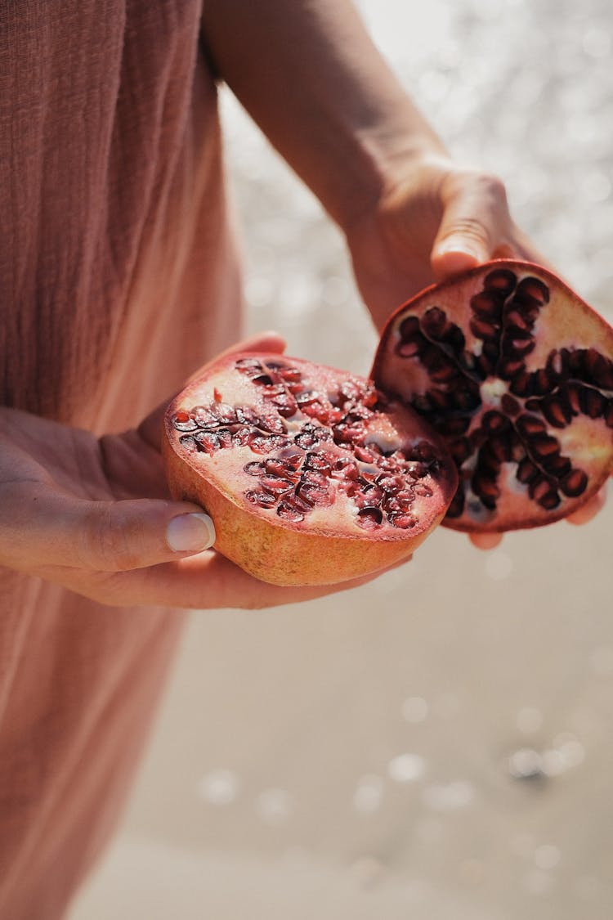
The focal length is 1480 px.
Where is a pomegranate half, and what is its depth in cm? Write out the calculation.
Location: (306, 469)
Opposite edges: (165, 419), (441, 516)
Apparent span = √((441 − 165)² + (516 − 419)²) = 293 px
Actual span ≈ 9.3 cm
Depth = focal length × actual span / apparent span = 1480 × 9.3 / 293 = 47.0 cm
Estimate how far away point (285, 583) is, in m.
0.456
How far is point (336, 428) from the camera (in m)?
0.497
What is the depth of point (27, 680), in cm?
50.9
